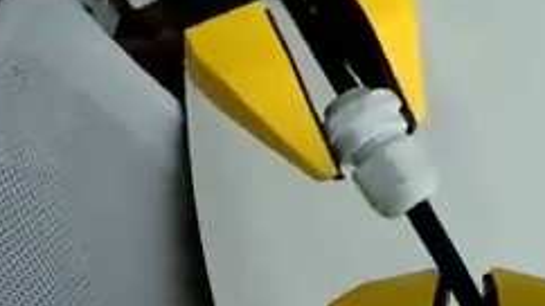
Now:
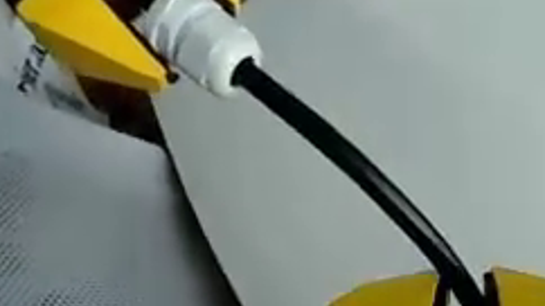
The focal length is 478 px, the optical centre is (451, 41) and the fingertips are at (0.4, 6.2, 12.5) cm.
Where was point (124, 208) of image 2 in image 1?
[127, 154]
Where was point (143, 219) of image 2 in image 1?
[139, 171]
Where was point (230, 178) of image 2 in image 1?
[243, 174]
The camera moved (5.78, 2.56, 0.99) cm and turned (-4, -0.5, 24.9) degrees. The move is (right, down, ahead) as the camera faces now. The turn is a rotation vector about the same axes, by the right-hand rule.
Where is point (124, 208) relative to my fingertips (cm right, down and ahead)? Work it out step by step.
Same point in image 1: (127, 154)
Lens distortion: too large to triangulate
Depth by eye ≈ 25.5 cm
Right of the camera ≈ -22.2 cm
Down from the camera ≈ 11.4 cm
From the fingertips = (right, down, depth) - fingertips = (-22.2, 11.4, 25.5) - (0.4, 6.2, 12.5) = (-22.6, 5.2, 13.0) cm
Between the fingers? no
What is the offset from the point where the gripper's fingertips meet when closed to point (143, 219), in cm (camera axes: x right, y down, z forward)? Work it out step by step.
Same point in image 1: (139, 171)
Lens distortion: too large to triangulate
Depth by eye ≈ 26.1 cm
Right of the camera ≈ -21.1 cm
Down from the camera ≈ 12.2 cm
From the fingertips = (right, down, depth) - fingertips = (-21.1, 12.2, 26.1) - (0.4, 6.2, 12.5) = (-21.5, 6.0, 13.6) cm
Between the fingers? no
